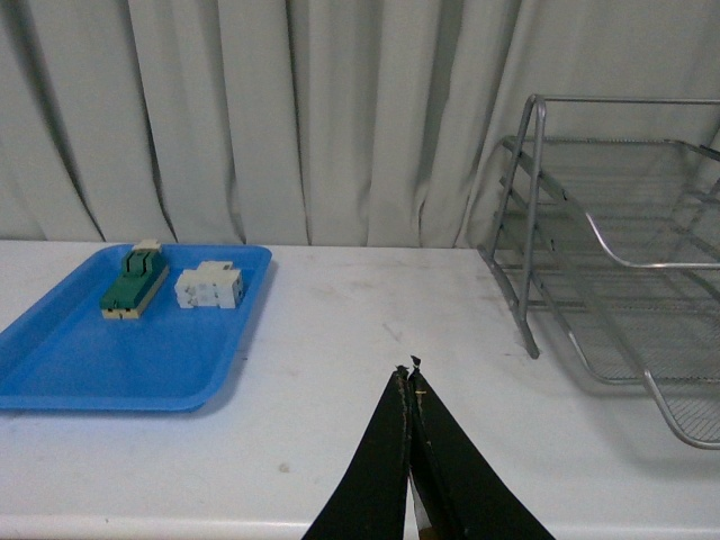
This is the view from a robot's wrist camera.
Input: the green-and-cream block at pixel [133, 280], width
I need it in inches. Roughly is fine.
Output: 2 in or so.
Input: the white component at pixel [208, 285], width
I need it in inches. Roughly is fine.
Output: 3 in or so.
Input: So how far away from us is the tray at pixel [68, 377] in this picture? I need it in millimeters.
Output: It's 471 mm away.
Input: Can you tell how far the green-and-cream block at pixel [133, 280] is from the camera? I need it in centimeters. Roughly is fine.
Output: Estimated at 58 cm.
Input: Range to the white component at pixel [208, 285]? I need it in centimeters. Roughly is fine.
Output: Estimated at 56 cm.
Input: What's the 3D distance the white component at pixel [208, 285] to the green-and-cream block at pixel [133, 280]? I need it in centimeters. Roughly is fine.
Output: 10 cm
